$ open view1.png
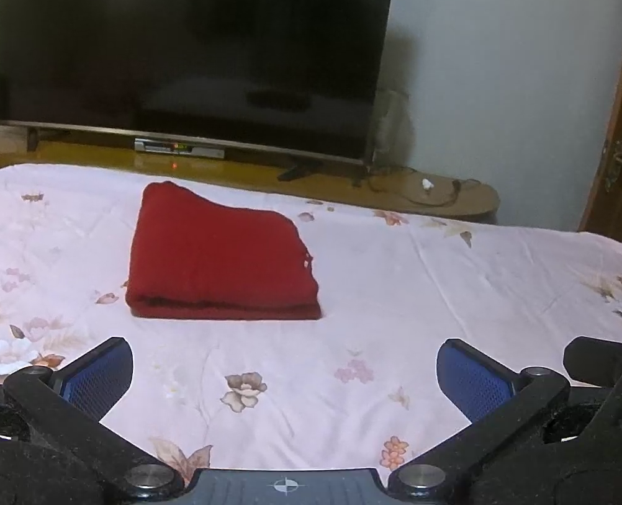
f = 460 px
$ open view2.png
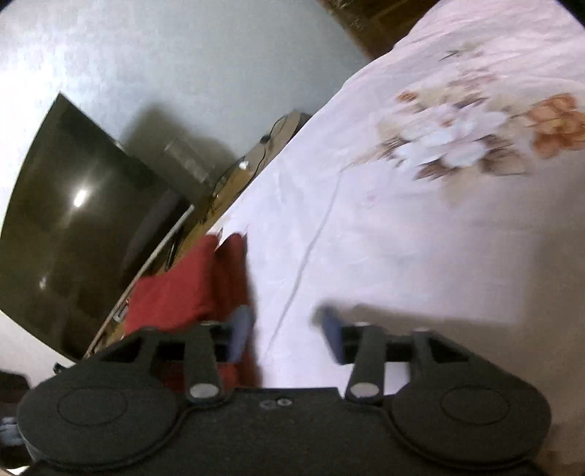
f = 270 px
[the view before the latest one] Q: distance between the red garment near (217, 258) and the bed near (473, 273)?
0.41 metres
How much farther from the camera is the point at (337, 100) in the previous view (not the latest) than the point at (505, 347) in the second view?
1.14 metres
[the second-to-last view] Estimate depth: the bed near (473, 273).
0.72 metres
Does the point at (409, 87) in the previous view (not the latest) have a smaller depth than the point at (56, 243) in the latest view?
nope
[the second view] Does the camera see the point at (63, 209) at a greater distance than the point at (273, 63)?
nope
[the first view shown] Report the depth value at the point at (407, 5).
1.36 metres
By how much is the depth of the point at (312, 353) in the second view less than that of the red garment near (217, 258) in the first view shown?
0.40 metres
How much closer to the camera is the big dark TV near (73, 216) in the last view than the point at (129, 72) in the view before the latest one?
0.31 metres
